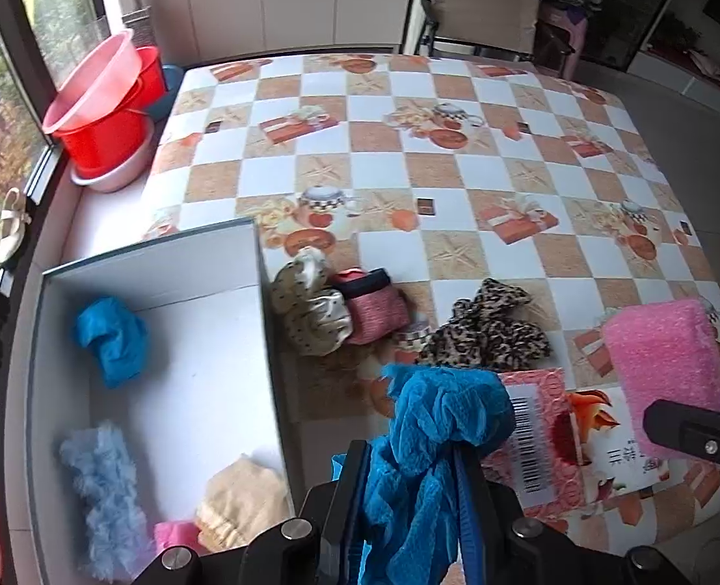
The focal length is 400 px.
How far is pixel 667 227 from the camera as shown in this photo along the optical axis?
0.459m

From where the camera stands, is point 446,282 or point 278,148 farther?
point 278,148

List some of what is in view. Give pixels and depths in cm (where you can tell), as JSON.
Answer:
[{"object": "crumpled blue net cloth", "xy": [433, 462]}, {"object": "checkered cloth", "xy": [453, 169], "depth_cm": 46.6}, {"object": "cream dotted scrunchie", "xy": [309, 306], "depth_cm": 31.6}, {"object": "open grey box", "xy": [264, 325], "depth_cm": 25.5}, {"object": "leopard-print scrunchie", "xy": [485, 325], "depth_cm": 34.5}, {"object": "chair", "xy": [485, 7]}]

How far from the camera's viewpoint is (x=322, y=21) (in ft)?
4.521

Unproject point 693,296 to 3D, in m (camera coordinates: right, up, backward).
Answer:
(0.446, 0.013, -0.402)

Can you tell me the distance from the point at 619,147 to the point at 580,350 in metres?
0.410

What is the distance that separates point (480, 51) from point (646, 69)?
51.29 inches

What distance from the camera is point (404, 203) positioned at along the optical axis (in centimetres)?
43.4

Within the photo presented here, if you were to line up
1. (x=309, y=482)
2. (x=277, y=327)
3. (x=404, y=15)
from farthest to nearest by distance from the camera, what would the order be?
(x=404, y=15), (x=277, y=327), (x=309, y=482)

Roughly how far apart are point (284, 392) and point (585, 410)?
0.244 metres

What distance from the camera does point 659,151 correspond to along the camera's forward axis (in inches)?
57.12

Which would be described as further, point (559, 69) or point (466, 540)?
point (559, 69)

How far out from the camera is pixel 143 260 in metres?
0.298

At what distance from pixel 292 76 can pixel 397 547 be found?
0.620 metres

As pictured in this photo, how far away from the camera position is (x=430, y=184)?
0.451m

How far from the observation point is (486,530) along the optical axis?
2.73 inches

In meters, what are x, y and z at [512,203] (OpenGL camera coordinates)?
(0.179, 0.112, -0.447)

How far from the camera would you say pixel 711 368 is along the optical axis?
4.16 inches
